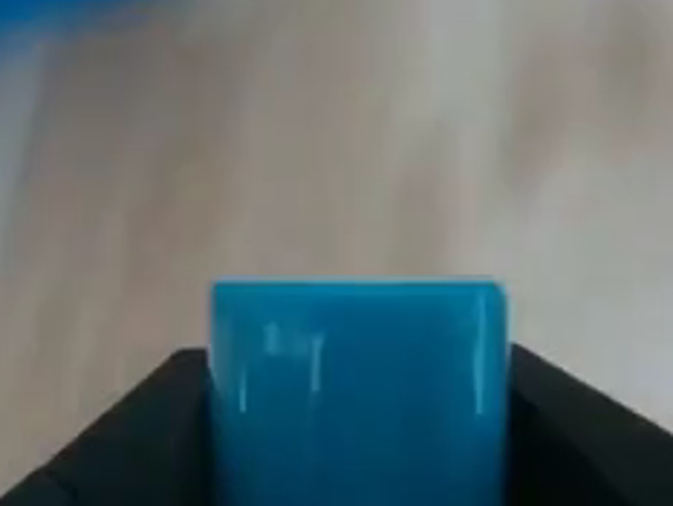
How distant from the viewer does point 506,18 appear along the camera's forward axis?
0.925 ft

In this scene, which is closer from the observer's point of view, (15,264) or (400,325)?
(400,325)

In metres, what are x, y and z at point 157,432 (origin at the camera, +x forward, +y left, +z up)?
(0.080, 0.016, -0.015)

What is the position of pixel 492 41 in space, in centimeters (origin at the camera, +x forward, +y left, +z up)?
(27.6, -4.5, 6.2)

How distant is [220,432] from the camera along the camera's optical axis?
0.09 metres

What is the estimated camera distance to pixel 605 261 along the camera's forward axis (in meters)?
0.26

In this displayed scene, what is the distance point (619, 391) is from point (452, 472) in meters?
0.17

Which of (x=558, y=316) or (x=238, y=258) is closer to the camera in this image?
(x=238, y=258)

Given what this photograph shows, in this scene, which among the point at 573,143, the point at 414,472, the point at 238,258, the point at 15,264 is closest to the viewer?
the point at 414,472

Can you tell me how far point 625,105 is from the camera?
11.31 inches

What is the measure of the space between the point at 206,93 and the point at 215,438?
15.4cm

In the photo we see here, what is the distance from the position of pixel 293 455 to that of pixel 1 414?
11.5 centimetres

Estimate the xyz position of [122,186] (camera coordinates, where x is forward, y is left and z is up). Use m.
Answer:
(0.210, 0.049, 0.015)

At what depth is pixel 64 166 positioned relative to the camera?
0.678ft

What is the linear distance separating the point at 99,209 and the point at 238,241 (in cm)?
3.3

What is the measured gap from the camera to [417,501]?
8.5cm

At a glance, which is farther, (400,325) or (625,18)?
(625,18)

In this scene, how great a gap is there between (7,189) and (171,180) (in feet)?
0.12

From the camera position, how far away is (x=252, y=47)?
9.47 inches

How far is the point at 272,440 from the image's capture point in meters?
0.09

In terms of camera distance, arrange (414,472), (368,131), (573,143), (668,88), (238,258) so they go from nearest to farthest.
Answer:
(414,472)
(238,258)
(368,131)
(573,143)
(668,88)

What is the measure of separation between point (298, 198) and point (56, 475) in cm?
16.0

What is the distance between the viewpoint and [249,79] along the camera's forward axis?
0.775 ft
